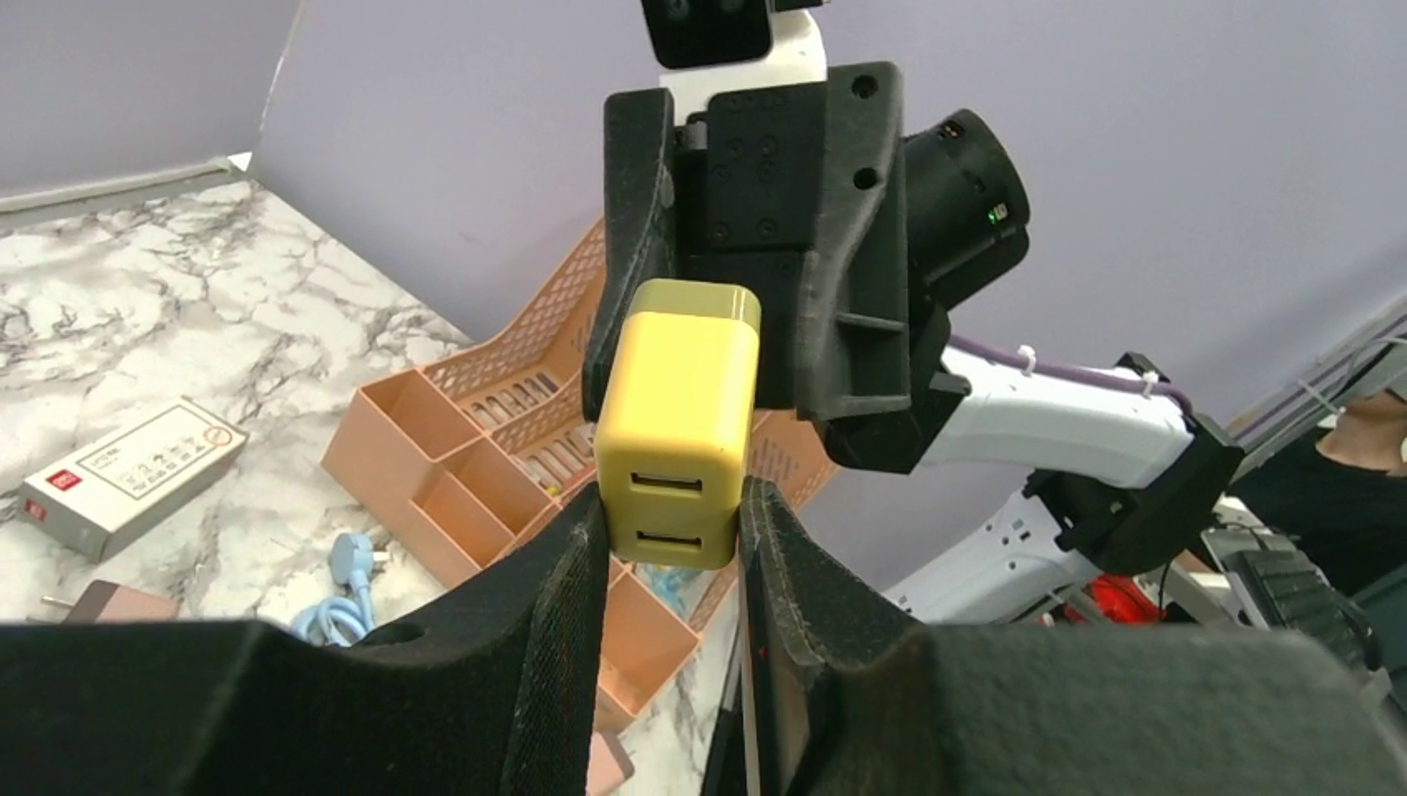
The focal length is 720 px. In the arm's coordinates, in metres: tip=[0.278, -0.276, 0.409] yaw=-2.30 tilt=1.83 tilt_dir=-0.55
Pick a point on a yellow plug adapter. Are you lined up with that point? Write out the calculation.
Yellow plug adapter: pixel (676, 410)
Spot straight below the gripper: (674, 496)
Gap right in the picture ≈ -0.014 m
Gap up in the picture ≈ -0.011 m (as if seen from straight overhead; perspective puts the point's pixel above the landing spot)
Picture right, in the arm's axes = (cos(yaw), sin(yaw)) = (cos(-2.30), sin(-2.30)) = (-0.666, -0.746)
Picture up, in the arm's axes = (-sin(yaw), cos(yaw)) = (0.746, -0.666)
Move = gap right · picture right + gap up · picture up = -0.014 · (-0.666, -0.746) + (-0.011) · (0.746, -0.666) = (0.001, 0.018) m
Goal = tip + move = (0.278, -0.276) + (0.001, 0.018) = (0.279, -0.258) m
Length of the move = √(0.001² + 0.018²) = 0.018 m
Lined up (within 0.02 m)? 0.018 < 0.02, so yes
